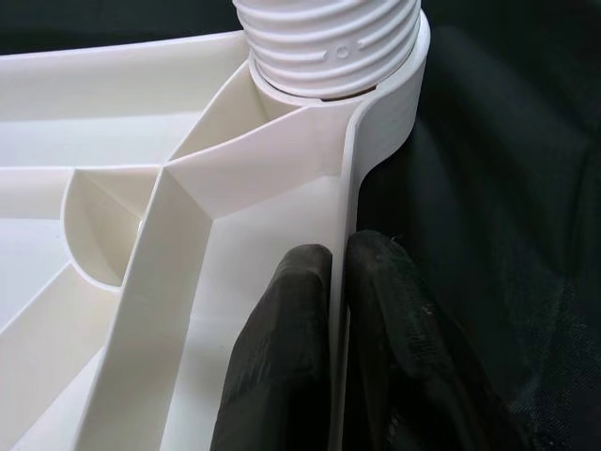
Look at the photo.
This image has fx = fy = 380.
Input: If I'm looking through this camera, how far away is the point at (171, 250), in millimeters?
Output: ~134 millimeters
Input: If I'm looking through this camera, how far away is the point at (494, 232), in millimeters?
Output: ~120 millimeters
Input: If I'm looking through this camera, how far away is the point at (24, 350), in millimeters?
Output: ~118 millimeters
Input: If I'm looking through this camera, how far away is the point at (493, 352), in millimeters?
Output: ~104 millimeters
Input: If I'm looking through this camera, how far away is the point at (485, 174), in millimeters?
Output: ~131 millimeters
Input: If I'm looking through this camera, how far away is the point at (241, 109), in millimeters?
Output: ~156 millimeters
